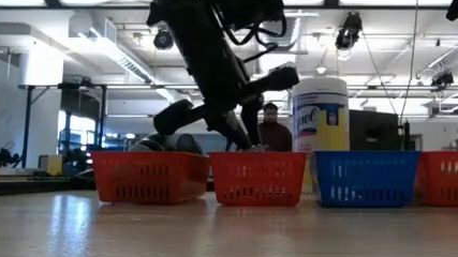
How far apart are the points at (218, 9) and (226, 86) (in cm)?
9.4
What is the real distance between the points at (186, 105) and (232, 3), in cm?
13.8
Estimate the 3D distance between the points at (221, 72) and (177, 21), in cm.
7.3
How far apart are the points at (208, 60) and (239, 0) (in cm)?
7.6
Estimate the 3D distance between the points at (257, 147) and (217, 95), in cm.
9.2
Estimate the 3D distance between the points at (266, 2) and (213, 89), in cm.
11.9
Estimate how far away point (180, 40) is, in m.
0.399
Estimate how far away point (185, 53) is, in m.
0.407
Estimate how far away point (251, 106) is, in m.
0.431
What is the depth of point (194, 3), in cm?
38.6
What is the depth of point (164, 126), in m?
0.431
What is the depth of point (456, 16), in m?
0.420
